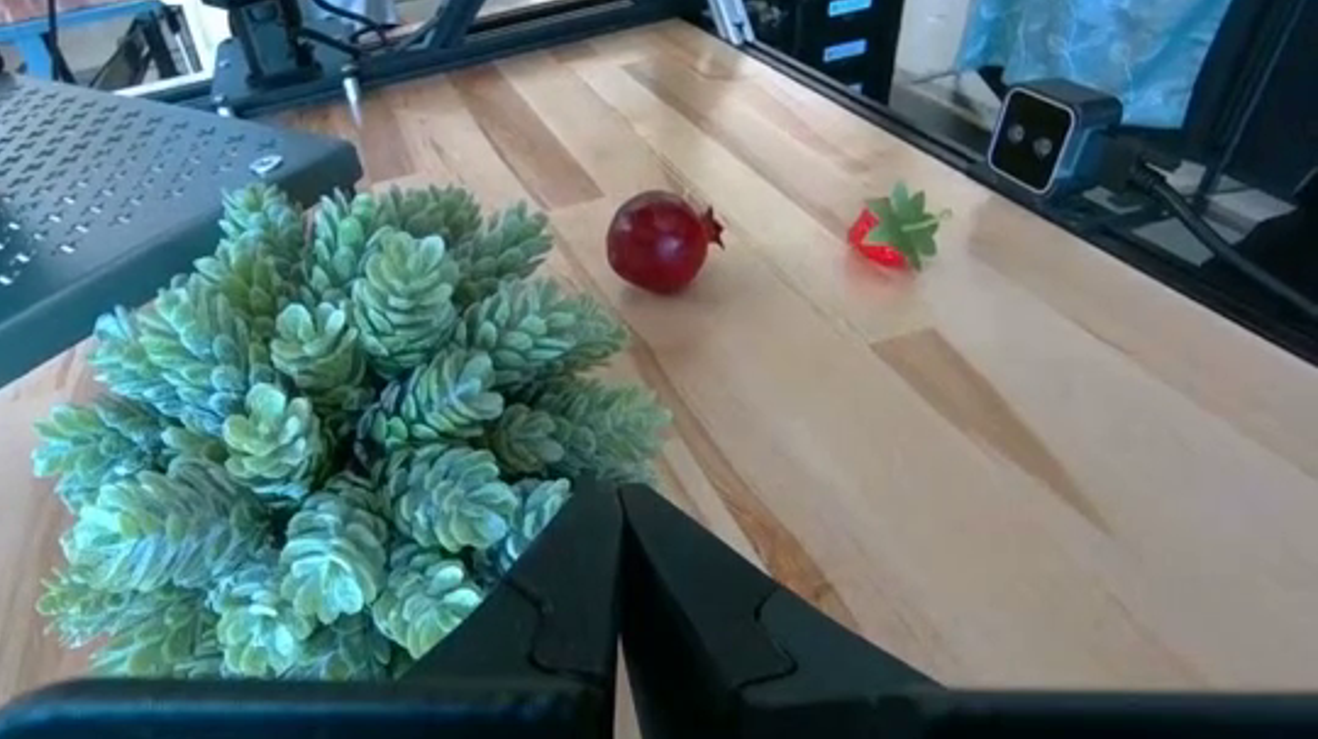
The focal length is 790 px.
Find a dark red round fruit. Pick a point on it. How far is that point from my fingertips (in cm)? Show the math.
Where the fingertips would meet: at (615, 534), depth ≈ 11.0 cm
Dark red round fruit: at (665, 237), depth ≈ 38.3 cm
Ahead = object depth − fingertip depth = 38.3 − 11.0 = 27.3 cm
Right of the fingertips ≈ 4.9 cm
Down from the fingertips ≈ -9.6 cm
Straight-line distance = √(ahead² + right² + down²) = √(27.3² + 4.9² + (-9.6)²) = 29.4 cm
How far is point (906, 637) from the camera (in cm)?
24.5
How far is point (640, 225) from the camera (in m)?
0.386
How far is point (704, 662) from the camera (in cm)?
6.6
